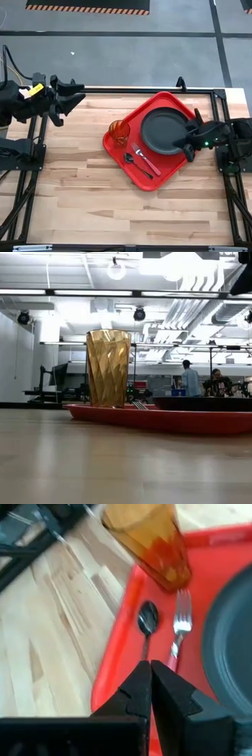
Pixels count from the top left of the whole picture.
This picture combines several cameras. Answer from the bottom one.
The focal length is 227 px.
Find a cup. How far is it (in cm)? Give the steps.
Location: (151, 536)
Edge pixels: (134, 556), (176, 518)
Size in the image = sqrt((176 - 134)^2 + (556 - 518)^2) = 57 px
Actual size: about 6.7 cm
Distance = focal length * actual size / size in the image = 227 * 6.7 / 57 = 26.7 cm
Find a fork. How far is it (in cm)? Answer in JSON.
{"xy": [181, 626], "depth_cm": 34.2}
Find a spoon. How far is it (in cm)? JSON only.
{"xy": [146, 619], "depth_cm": 37.6}
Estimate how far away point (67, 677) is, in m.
0.42
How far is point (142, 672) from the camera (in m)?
0.09
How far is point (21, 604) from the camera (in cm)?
59.3
